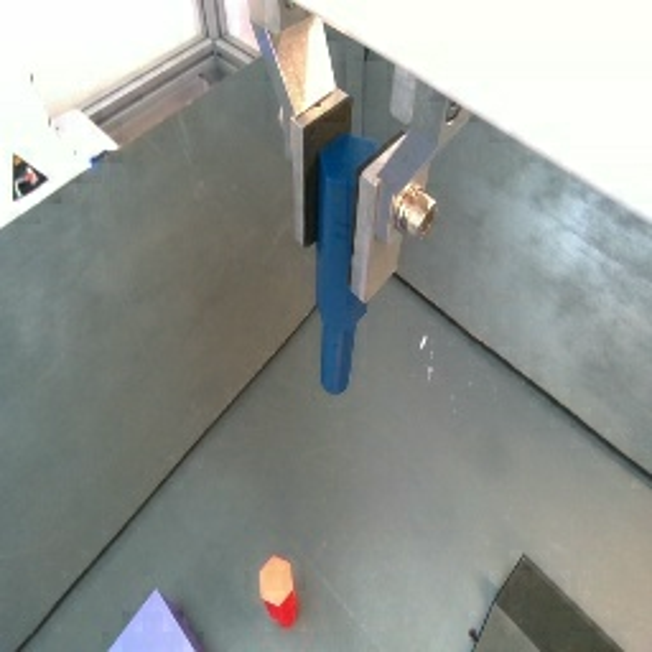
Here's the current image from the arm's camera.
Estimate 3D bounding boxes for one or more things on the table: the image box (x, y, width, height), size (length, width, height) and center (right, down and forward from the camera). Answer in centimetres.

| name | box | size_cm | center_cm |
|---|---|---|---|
| red hexagonal peg | [260, 555, 38, 72] | [2.1, 2.1, 10.0] | [-3.2, 15.1, 28.7] |

